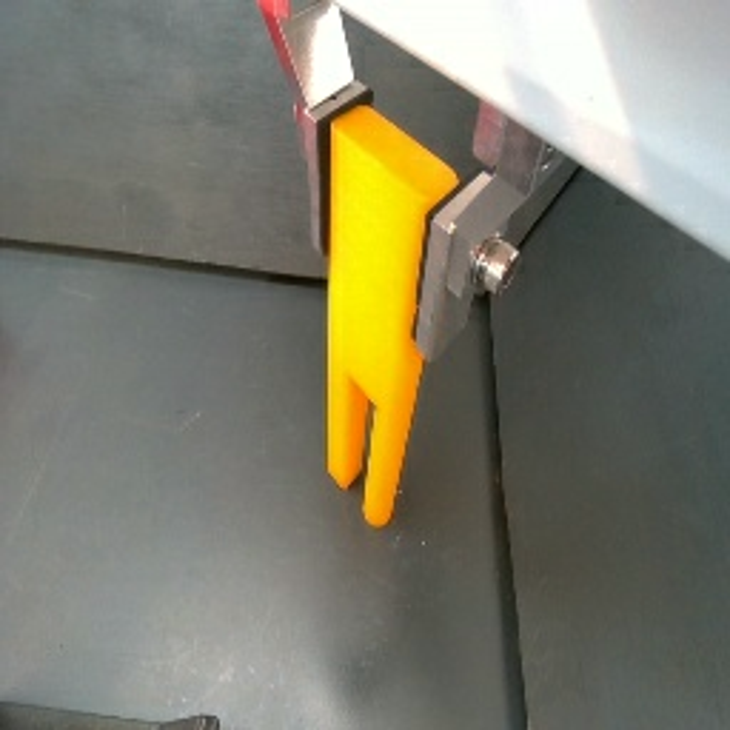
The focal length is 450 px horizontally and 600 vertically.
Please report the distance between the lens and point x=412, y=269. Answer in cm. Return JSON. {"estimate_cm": 12.5}
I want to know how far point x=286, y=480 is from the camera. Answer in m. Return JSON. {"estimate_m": 0.240}
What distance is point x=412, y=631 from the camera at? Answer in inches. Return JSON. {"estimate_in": 8.0}
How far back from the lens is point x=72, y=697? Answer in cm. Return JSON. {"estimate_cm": 18.9}
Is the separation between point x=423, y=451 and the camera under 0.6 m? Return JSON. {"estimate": true}
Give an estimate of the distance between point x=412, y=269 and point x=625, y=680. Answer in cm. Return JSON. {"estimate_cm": 13.9}
